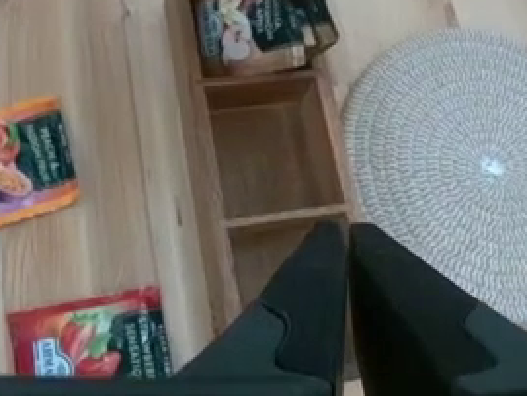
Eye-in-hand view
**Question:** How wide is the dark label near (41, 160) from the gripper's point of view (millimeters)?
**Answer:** 28mm

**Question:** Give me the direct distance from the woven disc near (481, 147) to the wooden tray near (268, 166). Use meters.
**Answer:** 0.140m

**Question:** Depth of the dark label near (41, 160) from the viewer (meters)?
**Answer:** 0.344m

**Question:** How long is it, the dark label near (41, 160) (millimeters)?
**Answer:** 40mm

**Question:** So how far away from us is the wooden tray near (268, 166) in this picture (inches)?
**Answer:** 14.5in

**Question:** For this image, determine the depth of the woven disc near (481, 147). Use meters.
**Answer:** 0.405m

